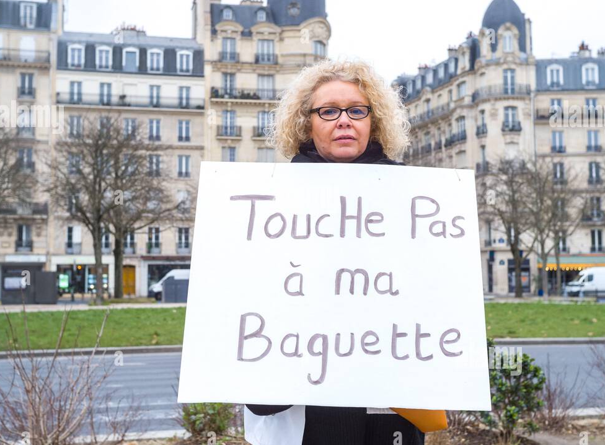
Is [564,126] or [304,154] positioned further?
[564,126]

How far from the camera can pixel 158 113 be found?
5437 cm

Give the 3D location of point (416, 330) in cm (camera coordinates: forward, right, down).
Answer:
(229, 40, 37)

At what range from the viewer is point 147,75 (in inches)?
2157

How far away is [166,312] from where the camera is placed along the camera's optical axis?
2128 centimetres

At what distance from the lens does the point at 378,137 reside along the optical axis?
2565 mm

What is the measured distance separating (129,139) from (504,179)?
25.3m

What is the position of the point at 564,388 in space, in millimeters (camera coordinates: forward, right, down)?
(7404, 2945, 1872)

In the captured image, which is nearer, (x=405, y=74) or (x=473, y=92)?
(x=473, y=92)

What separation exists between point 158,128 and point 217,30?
9.52 metres

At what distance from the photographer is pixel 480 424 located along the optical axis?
18.9 ft

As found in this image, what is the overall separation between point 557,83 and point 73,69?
1650 inches

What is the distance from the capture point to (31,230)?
52.5 metres

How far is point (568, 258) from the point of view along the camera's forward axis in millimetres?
57467

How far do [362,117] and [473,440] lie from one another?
12.9 ft

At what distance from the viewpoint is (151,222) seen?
3579 centimetres

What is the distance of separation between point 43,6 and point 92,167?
91.9 feet

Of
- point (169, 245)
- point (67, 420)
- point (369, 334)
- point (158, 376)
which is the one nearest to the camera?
point (369, 334)

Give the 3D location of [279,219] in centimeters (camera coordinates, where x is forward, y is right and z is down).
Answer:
(238, -8, -1)

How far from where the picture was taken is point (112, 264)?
52801mm

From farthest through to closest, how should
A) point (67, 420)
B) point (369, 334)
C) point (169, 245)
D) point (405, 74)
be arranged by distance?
point (405, 74)
point (169, 245)
point (67, 420)
point (369, 334)

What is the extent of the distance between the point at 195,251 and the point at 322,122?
0.67 metres

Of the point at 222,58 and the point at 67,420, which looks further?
the point at 222,58
